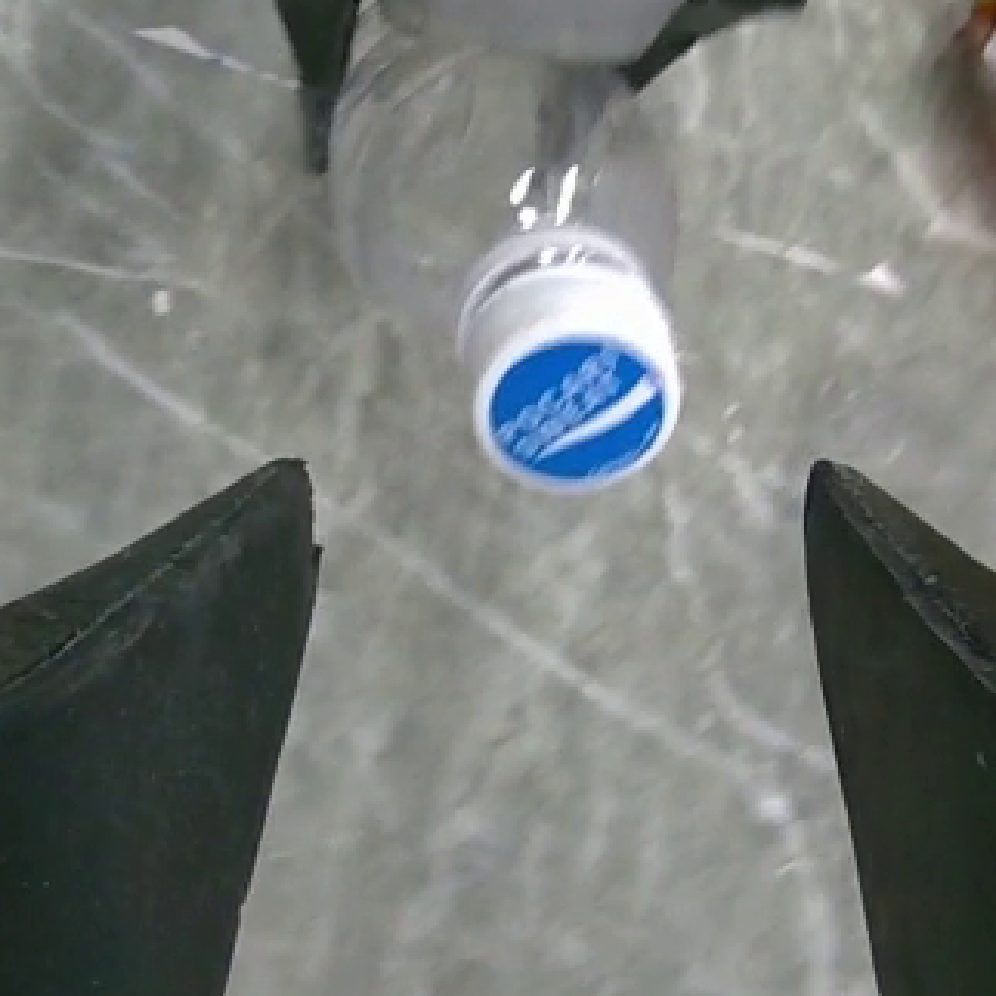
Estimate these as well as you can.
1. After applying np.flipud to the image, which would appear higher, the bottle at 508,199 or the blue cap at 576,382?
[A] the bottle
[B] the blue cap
B
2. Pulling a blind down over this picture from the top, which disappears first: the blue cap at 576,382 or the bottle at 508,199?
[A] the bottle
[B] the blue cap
A
